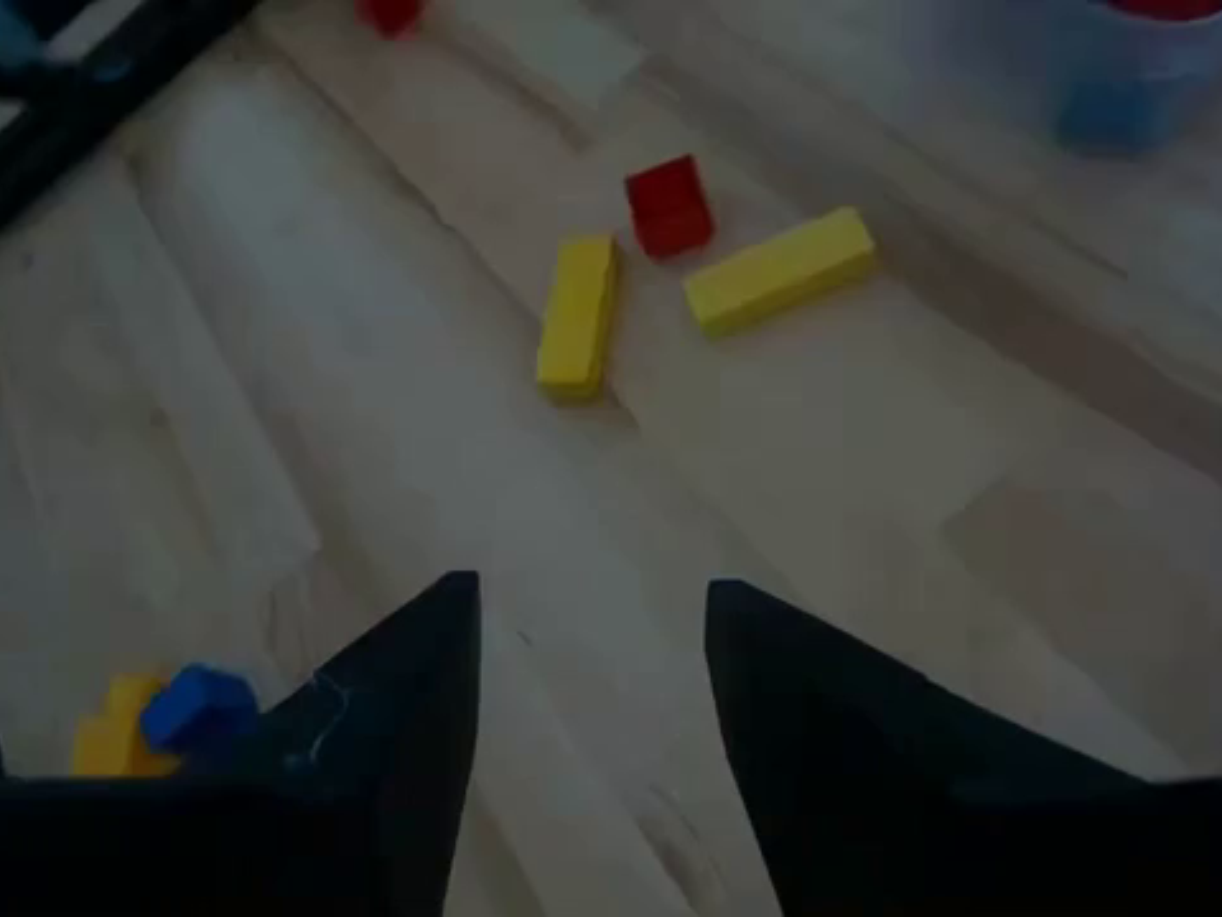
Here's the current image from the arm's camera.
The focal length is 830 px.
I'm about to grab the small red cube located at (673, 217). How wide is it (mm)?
30

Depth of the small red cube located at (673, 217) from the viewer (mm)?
345

